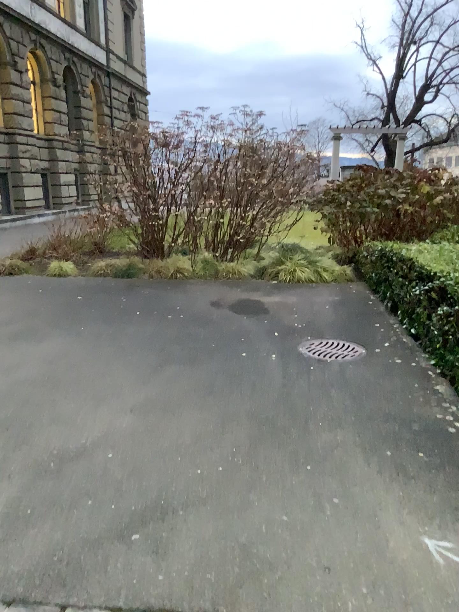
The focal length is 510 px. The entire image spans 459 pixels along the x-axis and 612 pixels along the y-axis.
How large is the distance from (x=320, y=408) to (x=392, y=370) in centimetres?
103

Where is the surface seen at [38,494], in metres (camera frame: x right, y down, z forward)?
(-0.95, 0.97, 2.53)

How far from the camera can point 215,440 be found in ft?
10.2

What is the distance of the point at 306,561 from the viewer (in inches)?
82.6

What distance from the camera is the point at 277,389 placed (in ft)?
12.7

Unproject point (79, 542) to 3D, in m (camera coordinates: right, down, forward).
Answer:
(-0.65, 1.05, 2.19)

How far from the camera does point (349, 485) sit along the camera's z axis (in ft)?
8.63

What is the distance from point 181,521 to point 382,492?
3.35 ft

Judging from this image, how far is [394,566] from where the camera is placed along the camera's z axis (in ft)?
6.79

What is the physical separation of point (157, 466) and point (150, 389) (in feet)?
3.50

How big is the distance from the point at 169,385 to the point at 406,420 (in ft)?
5.69

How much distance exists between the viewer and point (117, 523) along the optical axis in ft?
7.60

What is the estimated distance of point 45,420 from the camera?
330 centimetres

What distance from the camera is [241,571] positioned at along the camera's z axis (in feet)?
6.72

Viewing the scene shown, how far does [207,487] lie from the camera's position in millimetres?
2613

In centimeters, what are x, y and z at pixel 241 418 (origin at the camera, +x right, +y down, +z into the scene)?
(9, 80, 340)

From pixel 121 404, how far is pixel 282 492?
1.45m
